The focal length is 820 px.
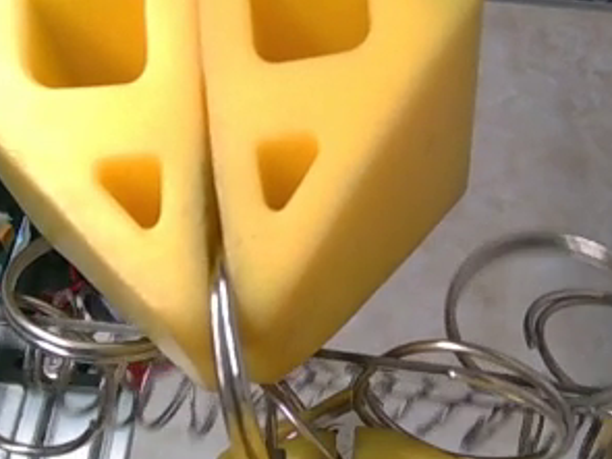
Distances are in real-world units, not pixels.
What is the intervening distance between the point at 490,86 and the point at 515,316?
18.9 cm

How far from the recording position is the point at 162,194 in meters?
0.066

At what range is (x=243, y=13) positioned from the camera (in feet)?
0.221

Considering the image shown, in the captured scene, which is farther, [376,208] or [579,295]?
[579,295]

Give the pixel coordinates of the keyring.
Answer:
(227, 345)

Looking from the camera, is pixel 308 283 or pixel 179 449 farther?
pixel 179 449

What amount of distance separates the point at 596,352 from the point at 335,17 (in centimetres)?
44.4

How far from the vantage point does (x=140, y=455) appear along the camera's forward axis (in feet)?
1.417

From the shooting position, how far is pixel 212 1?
0.222ft

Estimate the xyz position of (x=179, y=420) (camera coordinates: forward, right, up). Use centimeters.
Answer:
(44.2, -6.6, -10.0)

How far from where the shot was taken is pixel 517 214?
526 mm

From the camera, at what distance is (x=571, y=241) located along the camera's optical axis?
0.509m

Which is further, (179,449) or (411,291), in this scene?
(411,291)

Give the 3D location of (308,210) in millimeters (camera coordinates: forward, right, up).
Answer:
(65, 0, 2)

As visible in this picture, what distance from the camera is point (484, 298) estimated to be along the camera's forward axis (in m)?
0.492

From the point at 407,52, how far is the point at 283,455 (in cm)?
4.3

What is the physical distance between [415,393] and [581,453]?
0.091 metres

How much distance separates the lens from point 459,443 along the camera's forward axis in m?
0.439
